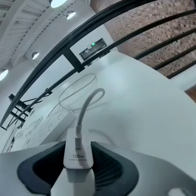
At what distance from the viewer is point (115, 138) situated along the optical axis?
0.117 metres

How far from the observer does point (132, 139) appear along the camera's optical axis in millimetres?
106

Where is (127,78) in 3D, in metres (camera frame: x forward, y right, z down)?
(0.206, 0.075, -0.049)

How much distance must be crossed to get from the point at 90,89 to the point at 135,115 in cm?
17.2

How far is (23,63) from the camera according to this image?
3.544 meters

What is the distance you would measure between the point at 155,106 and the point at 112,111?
75 millimetres

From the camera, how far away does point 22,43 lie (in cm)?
253.5

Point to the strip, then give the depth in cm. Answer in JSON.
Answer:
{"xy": [43, 127], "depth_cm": 20.6}

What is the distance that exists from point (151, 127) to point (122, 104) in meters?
0.065

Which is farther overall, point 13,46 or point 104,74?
point 13,46

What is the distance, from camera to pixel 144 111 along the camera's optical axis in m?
0.126

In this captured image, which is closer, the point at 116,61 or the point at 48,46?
the point at 116,61

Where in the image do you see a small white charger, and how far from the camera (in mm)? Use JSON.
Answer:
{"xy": [78, 155], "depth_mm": 81}

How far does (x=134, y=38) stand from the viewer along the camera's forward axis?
232.1cm

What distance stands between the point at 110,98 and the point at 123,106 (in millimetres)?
44

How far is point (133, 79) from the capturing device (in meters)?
0.190

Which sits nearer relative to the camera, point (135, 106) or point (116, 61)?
point (135, 106)

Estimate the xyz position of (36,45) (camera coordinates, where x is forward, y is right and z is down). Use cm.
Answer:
(382.4, -375.2, -355.3)

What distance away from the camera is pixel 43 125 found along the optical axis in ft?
0.701
